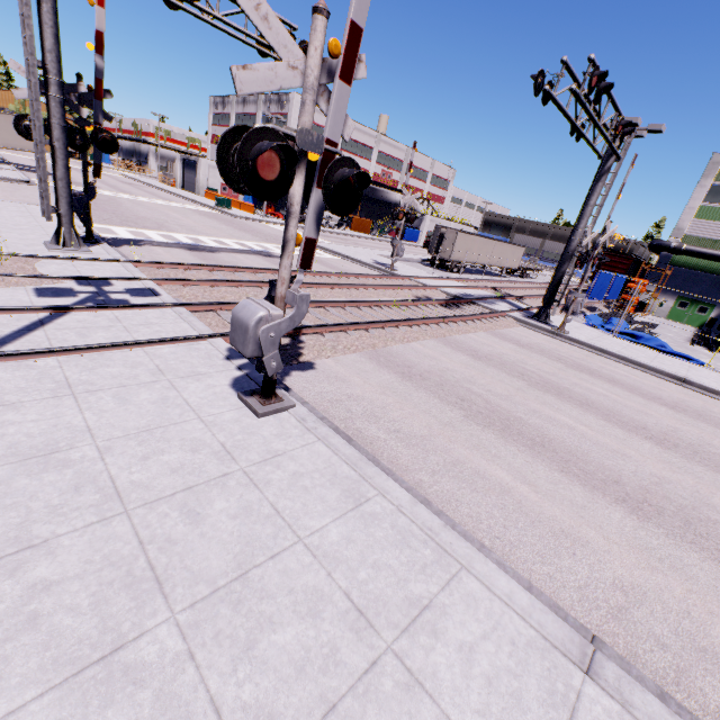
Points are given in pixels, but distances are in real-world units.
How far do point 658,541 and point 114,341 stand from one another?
9.69 m

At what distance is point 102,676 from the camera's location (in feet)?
8.03

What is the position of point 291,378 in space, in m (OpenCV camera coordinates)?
(-1.43, 0.39, 7.55)

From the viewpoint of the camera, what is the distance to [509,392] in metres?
9.54

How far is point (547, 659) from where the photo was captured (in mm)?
3195

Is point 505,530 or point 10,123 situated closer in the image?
point 505,530

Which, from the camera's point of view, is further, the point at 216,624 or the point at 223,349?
the point at 223,349

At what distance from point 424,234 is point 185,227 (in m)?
48.3

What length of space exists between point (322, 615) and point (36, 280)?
1007 cm

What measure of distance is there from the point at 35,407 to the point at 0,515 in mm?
1854

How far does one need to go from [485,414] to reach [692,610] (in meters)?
4.26

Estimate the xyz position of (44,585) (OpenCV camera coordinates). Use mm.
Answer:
(-2512, 1795, 2865)

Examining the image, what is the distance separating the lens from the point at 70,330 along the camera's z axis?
680 centimetres

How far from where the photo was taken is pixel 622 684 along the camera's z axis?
312 cm

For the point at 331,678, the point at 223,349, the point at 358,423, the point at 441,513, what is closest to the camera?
the point at 331,678

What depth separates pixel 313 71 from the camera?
4.20 meters

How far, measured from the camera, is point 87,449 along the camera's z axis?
13.9 feet

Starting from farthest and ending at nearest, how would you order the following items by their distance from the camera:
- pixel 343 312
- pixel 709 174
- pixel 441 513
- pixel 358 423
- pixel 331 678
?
pixel 709 174 → pixel 343 312 → pixel 358 423 → pixel 441 513 → pixel 331 678

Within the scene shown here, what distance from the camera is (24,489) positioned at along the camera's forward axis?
3584 millimetres

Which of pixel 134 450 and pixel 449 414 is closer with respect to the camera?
pixel 134 450

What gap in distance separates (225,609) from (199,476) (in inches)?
63.8

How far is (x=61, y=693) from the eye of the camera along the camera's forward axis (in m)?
2.33

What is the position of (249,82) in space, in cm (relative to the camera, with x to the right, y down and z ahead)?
(-121, -304, 394)
